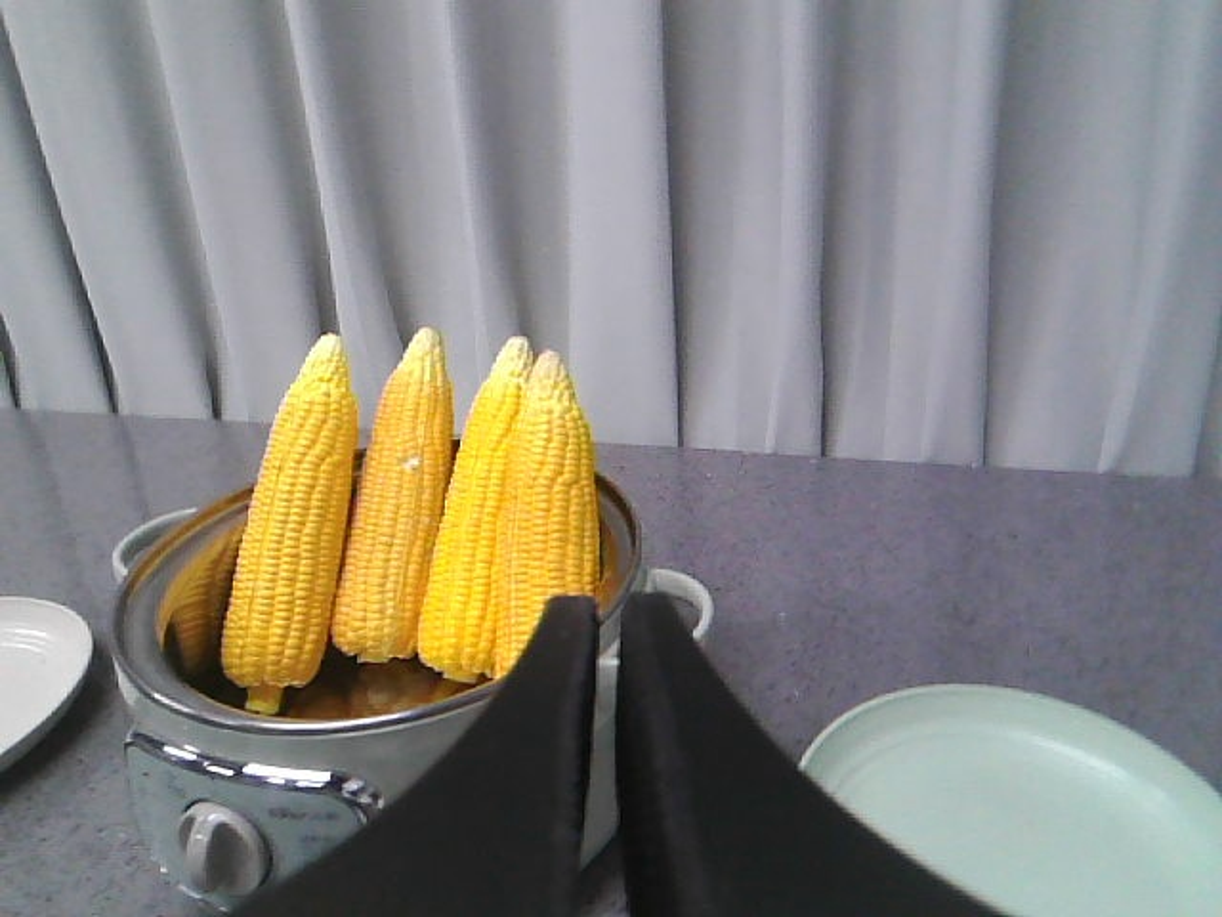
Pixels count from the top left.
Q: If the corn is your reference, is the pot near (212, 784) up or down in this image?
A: down
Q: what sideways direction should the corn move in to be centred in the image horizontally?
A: right
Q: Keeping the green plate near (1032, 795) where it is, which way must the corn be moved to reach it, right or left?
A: right
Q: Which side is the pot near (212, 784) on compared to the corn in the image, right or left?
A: left
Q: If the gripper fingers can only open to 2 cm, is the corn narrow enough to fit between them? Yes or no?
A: no
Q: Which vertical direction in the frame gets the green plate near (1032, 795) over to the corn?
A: up
